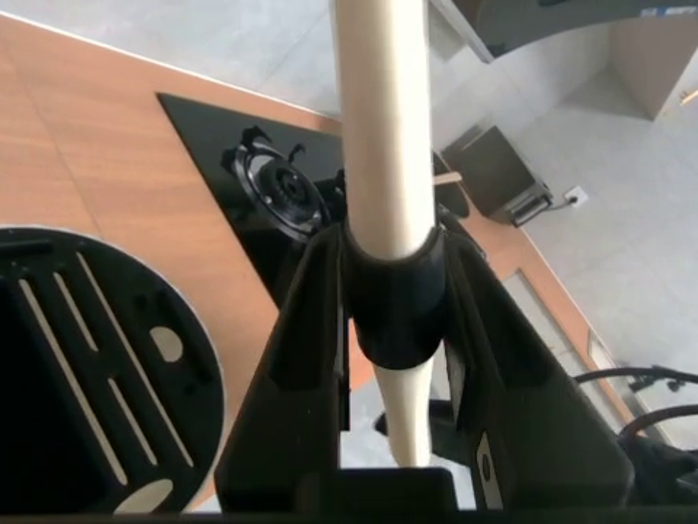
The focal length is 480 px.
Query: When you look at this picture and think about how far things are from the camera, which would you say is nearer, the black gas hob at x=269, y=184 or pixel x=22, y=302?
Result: Pixel x=22, y=302.
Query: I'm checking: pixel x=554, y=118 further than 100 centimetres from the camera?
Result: Yes.
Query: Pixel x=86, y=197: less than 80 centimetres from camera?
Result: Yes.
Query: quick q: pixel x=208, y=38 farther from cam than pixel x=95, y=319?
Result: Yes.
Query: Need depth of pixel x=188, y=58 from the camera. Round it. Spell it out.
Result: Eighty-three centimetres.
